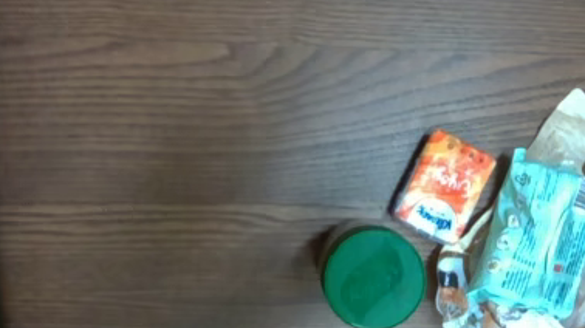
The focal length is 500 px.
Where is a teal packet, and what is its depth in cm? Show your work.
Location: (553, 203)
Endpoints: (517, 305), (564, 169)
Size in pixels = sqrt((564 - 517)^2 + (305 - 169)^2) = 144 px
Actual size: about 10.7 cm
Depth = focal length * actual size / size in pixels = 500 * 10.7 / 144 = 37.2 cm
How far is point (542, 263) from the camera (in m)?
0.369
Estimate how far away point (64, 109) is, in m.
0.369
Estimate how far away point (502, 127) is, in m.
0.411
